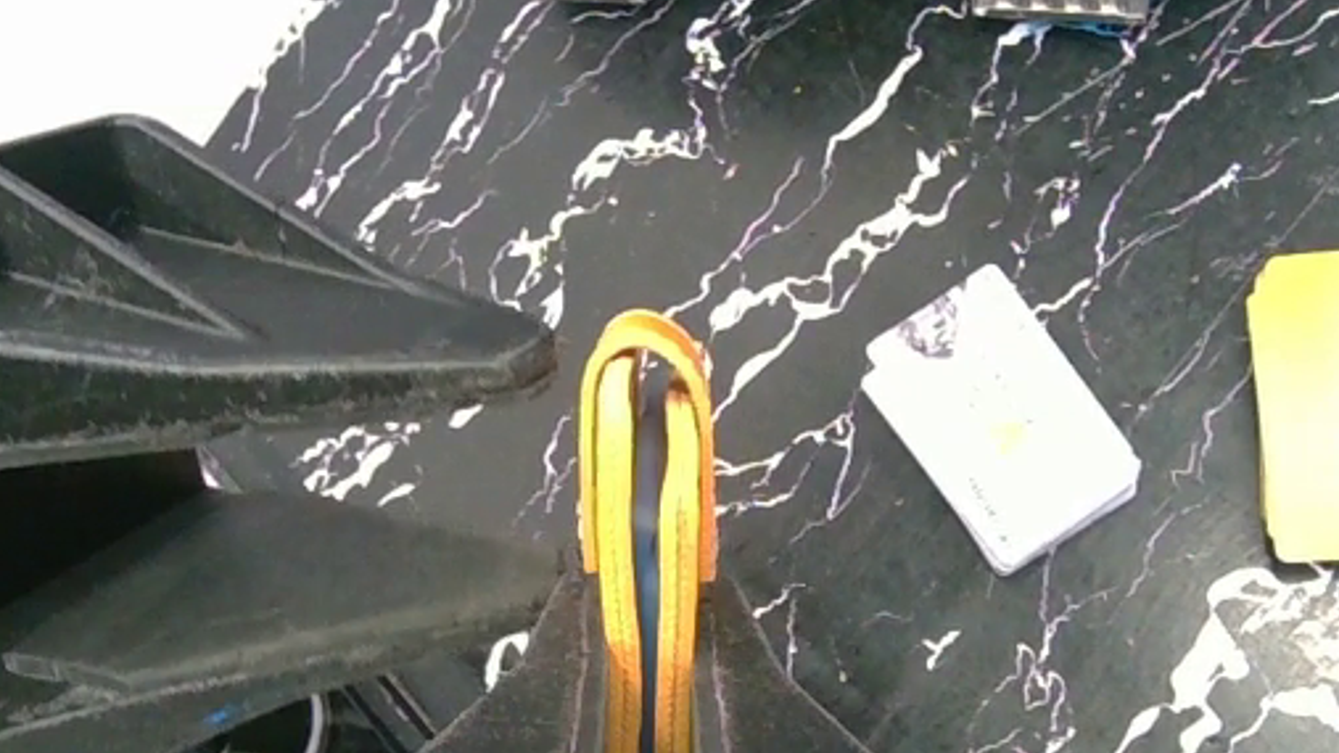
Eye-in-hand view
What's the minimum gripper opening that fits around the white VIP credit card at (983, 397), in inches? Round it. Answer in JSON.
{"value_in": 2}

